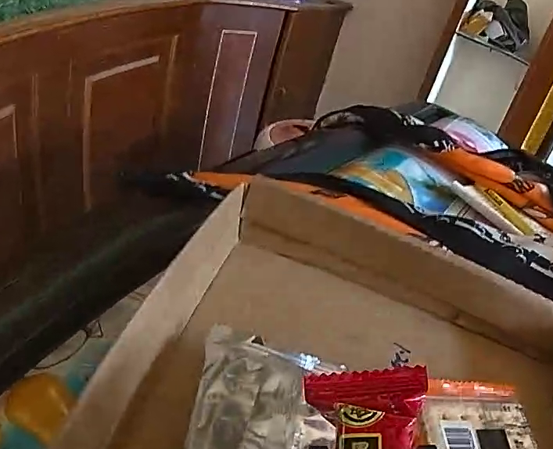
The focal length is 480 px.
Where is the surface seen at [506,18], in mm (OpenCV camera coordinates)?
(624, -645, 1218)

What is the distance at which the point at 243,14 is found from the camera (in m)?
1.22

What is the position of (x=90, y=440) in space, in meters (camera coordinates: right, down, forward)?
(-0.063, 0.065, 0.136)

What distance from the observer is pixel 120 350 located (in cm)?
15.5

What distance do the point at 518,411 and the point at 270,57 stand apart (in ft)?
4.31

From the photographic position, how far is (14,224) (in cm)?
92.8

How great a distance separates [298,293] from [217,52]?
1.16 metres

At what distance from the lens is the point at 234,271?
9.55 inches

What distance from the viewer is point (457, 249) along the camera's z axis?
1.006 feet

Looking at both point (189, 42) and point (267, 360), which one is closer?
point (267, 360)

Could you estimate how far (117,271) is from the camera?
24.1 cm

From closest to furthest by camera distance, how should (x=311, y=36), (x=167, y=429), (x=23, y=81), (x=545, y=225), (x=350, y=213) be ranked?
(x=167, y=429)
(x=350, y=213)
(x=545, y=225)
(x=23, y=81)
(x=311, y=36)

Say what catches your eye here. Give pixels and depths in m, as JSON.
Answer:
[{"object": "silver packet", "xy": [243, 434], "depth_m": 0.145}, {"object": "open cardboard box", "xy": [400, 246], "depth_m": 0.238}]

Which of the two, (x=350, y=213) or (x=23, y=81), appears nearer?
(x=350, y=213)

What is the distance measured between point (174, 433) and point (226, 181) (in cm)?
17.5

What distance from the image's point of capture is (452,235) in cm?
31.0

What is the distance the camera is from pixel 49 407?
172 millimetres

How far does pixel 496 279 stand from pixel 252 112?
1.29 metres
